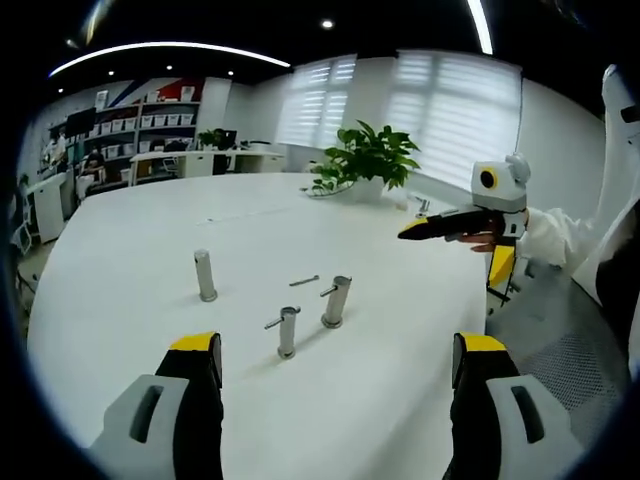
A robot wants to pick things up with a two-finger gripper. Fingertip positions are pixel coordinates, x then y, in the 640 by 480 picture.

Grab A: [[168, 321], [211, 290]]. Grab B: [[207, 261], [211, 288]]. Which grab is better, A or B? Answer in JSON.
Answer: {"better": "B", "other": "misses"}

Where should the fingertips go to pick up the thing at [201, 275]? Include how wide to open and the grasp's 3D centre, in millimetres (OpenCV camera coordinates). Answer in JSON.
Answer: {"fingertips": [[189, 277], [219, 273]], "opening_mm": 41, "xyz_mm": [-158, 39, 223]}

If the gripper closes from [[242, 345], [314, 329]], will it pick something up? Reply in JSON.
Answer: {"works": true}

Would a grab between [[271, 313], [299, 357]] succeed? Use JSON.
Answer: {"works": true}

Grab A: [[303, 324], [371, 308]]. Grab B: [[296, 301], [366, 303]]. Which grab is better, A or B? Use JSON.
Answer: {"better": "B", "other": "slips"}

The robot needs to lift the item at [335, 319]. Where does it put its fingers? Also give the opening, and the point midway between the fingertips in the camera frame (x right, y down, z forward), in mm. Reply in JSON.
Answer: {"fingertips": [[296, 306], [363, 298]], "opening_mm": 84, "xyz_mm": [-1, 67, 235]}

